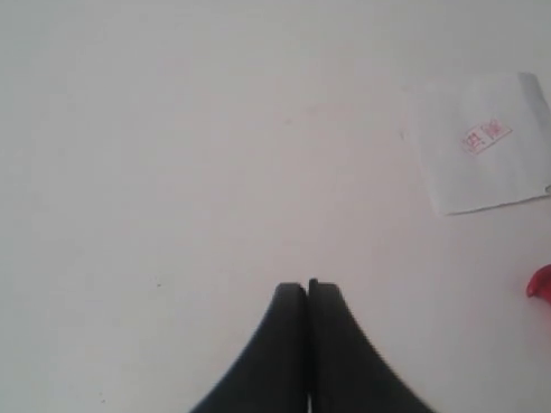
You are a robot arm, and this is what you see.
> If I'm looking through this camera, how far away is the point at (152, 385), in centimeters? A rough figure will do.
~34 centimeters
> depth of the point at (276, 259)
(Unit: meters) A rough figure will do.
~0.38 meters
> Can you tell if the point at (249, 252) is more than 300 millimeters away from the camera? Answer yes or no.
Yes
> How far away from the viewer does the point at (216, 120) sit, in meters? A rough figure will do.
~0.44 meters
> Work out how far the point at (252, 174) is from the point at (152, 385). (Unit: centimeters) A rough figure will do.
~16 centimeters
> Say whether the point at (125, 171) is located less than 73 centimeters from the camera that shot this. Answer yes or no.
Yes
